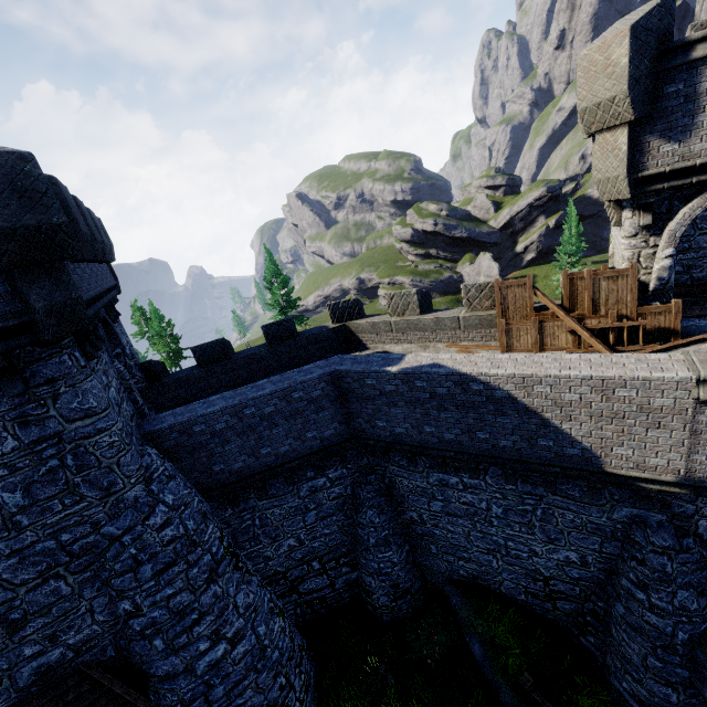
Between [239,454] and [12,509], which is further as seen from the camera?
[239,454]

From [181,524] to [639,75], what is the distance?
15.0 meters

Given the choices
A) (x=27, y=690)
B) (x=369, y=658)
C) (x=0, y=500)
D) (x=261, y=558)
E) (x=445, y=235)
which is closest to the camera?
(x=0, y=500)

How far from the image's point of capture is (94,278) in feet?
34.3

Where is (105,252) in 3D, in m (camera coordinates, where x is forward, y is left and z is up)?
(12.60, 8.84, 3.60)

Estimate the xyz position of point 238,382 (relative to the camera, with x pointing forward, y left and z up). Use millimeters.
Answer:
(14617, 4773, -1210)

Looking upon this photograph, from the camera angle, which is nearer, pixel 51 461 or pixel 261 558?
pixel 51 461

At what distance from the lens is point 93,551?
8.20 meters

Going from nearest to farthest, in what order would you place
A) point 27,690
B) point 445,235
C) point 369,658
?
point 27,690, point 369,658, point 445,235

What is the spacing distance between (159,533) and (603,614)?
12625mm

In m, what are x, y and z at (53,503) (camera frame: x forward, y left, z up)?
(7.61, 6.46, -3.22)

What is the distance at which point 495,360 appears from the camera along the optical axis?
892 centimetres

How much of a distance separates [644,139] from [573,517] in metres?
9.79

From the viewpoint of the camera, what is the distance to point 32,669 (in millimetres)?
8102

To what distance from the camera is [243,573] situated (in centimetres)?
1043

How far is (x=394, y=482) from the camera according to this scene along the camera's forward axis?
41.7 feet

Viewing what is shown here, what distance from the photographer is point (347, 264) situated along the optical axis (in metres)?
77.2

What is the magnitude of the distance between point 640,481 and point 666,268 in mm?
5697

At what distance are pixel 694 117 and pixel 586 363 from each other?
20.1ft

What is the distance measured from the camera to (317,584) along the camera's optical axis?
46.7 feet

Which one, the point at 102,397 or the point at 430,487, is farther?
the point at 430,487

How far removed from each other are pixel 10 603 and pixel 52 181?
922cm

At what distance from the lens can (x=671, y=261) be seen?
30.8 ft
